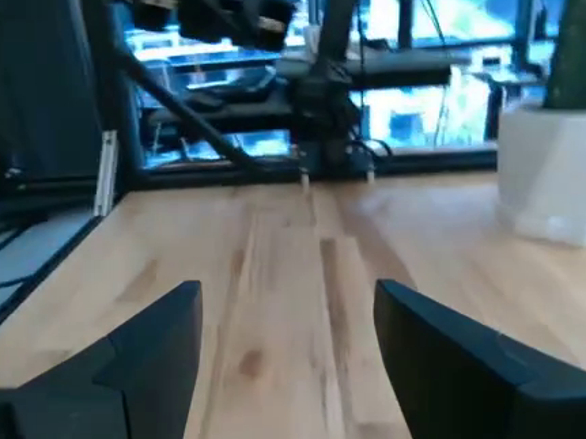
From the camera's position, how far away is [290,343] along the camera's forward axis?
14.69 inches

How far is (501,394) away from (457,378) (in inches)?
0.40

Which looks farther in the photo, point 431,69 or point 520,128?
point 431,69

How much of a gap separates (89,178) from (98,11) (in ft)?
0.95

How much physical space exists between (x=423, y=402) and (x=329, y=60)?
0.66 m

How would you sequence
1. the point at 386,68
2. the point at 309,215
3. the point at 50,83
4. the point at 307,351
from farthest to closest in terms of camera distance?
1. the point at 50,83
2. the point at 386,68
3. the point at 309,215
4. the point at 307,351

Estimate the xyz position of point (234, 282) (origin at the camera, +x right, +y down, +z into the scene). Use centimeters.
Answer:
(-6.3, 6.7, 47.0)

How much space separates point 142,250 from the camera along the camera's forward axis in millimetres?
549

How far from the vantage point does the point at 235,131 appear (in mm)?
1091

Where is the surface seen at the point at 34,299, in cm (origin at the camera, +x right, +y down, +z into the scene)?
(-28.1, 8.7, 45.2)

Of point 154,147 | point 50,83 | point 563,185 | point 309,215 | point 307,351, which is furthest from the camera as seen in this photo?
point 50,83

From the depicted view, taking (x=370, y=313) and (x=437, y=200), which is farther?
(x=437, y=200)

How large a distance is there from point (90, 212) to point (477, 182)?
61.7cm

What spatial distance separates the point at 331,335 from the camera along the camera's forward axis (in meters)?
0.38

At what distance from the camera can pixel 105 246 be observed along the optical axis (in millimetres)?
568

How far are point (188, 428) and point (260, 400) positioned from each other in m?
0.05

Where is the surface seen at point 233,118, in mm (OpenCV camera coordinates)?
(-148, -245, 1073)

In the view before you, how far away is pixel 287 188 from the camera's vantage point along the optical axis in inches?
29.08

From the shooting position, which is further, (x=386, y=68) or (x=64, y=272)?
(x=386, y=68)

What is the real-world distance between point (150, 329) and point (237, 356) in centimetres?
29.9

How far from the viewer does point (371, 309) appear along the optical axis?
41.4 centimetres

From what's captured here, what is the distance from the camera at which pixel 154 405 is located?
0.221 ft

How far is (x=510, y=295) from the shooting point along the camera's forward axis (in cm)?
42.8
